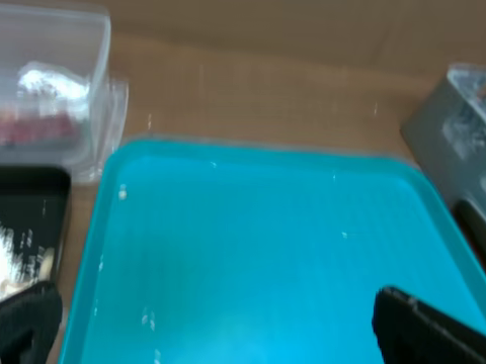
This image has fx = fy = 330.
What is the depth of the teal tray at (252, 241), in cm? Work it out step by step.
Physical size ≈ 41.0 cm
Opposite edges: (84, 252), (471, 252)
Size in pixels = 471 - 84 = 387 px
Distance = focal length × physical size / size in pixels = 330 × 41.0 / 387 = 35.0 cm
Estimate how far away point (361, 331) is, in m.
0.303
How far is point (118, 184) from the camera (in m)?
0.369
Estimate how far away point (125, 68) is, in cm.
51.9
